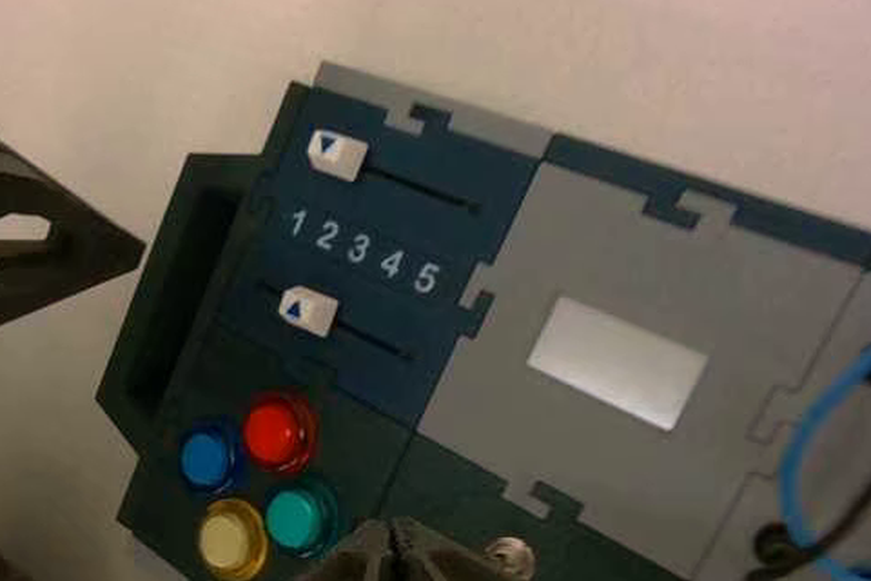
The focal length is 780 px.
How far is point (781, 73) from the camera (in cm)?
23.2
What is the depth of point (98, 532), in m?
0.46
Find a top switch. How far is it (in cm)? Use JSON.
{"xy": [338, 151], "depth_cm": 28.6}
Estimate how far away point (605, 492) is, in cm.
24.8
